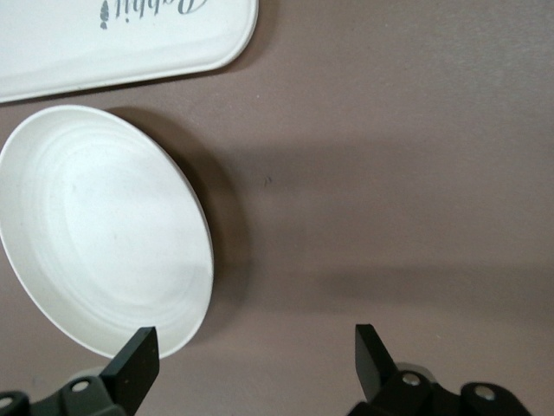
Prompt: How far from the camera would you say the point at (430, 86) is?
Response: around 17.4 cm

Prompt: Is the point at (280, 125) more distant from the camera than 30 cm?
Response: no

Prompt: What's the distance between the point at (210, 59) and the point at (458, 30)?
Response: around 13.5 cm

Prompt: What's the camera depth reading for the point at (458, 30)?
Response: around 16.3 cm

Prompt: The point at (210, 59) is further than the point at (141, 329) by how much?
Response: around 6.1 cm

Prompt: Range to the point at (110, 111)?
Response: around 24.2 cm

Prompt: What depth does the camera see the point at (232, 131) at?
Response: around 21.7 cm

